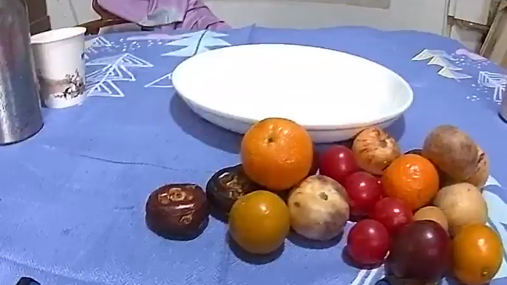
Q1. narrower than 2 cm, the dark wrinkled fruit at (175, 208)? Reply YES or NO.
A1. NO

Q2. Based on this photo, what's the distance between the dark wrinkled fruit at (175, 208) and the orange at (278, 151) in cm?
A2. They're about 7.5 cm apart.

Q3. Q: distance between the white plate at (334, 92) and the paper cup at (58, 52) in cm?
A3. The distance is about 34.2 cm.

